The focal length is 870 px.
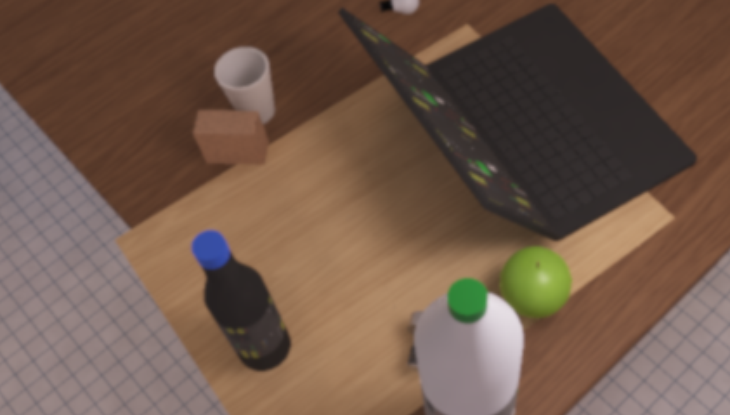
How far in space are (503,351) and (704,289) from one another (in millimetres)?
1225

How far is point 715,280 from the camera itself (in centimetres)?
174.3

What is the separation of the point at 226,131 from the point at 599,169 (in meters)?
0.445

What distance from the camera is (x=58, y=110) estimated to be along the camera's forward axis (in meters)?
1.175

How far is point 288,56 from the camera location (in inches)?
46.51

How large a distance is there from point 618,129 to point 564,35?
0.163 metres

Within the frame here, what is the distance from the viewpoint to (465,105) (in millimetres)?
1090

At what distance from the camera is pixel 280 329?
90.8cm

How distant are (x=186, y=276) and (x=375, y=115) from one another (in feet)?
1.019

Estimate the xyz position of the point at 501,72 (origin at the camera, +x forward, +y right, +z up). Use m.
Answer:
(1.111, 0.177, 0.174)

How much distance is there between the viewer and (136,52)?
47.78 inches

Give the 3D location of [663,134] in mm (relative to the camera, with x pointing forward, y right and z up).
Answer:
(1035, 363, 89)

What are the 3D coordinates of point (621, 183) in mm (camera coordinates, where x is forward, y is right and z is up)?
(1006, 303, 29)

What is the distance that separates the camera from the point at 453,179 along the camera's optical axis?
1.049 m

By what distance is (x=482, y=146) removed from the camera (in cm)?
101.7

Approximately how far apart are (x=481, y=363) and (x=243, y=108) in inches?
21.64

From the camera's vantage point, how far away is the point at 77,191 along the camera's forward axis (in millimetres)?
2037

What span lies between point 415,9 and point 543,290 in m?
0.477
